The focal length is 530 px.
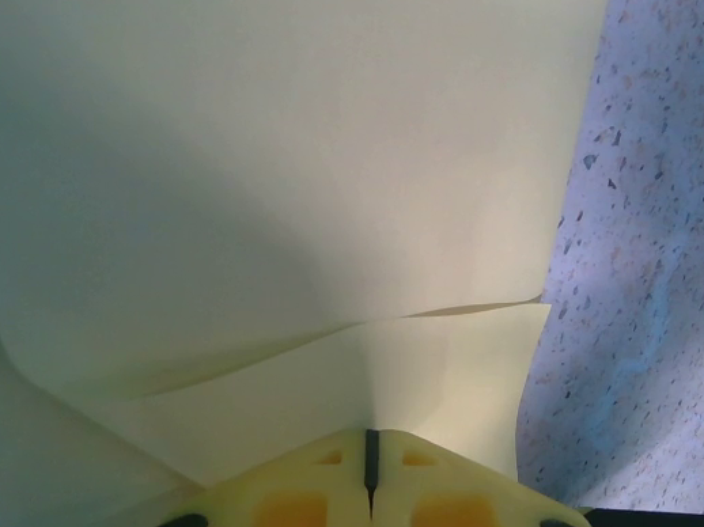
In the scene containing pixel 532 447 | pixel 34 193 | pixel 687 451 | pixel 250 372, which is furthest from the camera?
pixel 687 451

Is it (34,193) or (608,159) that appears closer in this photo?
(34,193)

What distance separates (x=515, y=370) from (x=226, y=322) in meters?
0.071

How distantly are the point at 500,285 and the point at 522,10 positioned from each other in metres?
0.049

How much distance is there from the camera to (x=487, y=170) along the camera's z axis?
91 millimetres

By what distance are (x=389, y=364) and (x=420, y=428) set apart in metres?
0.019

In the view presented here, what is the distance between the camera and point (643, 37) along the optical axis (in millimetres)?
106

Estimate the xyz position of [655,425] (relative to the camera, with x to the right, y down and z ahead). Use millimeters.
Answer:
(106, 57, 180)

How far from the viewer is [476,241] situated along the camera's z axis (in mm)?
95

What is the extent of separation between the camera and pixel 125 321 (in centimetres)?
6.3

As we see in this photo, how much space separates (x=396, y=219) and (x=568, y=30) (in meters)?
0.048

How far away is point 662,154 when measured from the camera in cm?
12.5

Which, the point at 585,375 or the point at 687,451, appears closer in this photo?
the point at 585,375

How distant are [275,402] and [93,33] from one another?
5.4 cm

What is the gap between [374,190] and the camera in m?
0.078

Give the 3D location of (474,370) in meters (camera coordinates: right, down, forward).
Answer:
(0.025, 0.022, 0.107)

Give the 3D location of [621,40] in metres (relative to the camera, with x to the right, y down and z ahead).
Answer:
(0.053, -0.044, 0.102)

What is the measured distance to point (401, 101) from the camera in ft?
0.251

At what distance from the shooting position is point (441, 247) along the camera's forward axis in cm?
9.0

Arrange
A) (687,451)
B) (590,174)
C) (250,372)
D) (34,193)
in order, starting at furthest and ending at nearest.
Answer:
1. (687,451)
2. (590,174)
3. (250,372)
4. (34,193)

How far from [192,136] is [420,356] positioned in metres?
0.056

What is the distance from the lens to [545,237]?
10.7 centimetres
